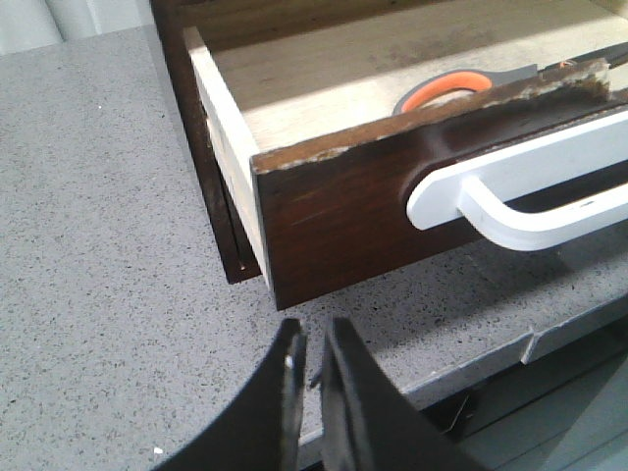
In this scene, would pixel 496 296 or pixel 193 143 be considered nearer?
pixel 193 143

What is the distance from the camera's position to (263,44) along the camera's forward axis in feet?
1.17

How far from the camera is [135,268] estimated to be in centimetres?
37.1

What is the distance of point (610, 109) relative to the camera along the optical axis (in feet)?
0.66

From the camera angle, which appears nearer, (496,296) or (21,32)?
(496,296)

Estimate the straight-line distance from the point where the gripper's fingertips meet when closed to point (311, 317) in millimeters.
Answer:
219

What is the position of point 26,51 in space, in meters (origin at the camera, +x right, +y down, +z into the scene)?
(-0.377, -0.215, 0.639)

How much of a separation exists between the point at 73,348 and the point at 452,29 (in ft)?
1.17

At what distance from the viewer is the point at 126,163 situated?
46.4 cm

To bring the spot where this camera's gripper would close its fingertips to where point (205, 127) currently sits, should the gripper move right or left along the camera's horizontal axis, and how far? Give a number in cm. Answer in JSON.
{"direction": "left", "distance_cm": 5.9}

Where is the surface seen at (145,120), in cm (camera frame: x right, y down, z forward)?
(-17.9, -10.1, 51.5)

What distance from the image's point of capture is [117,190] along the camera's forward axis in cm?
43.6

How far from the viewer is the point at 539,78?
0.597ft

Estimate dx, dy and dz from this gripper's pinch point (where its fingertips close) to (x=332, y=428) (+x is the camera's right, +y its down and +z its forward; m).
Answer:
(0.004, 0.008, -0.023)

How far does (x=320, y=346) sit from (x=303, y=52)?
208 mm

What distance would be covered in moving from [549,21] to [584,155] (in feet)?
0.74

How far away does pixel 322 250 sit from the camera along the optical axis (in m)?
0.19

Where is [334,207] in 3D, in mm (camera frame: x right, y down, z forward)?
(7, -3, 176)

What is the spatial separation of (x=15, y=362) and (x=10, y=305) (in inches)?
2.01

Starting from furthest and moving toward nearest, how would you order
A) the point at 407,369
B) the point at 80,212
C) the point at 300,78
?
the point at 80,212 → the point at 300,78 → the point at 407,369

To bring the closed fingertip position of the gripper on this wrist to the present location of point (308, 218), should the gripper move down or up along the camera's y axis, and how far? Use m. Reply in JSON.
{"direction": "up", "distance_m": 0.032}

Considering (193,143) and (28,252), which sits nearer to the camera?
(193,143)

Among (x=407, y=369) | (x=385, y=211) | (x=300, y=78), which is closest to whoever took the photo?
(x=385, y=211)

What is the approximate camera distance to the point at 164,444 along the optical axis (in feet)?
0.91

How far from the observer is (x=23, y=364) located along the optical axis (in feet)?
1.04

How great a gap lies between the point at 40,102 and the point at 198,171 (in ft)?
1.24

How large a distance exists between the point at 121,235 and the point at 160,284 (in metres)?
0.07
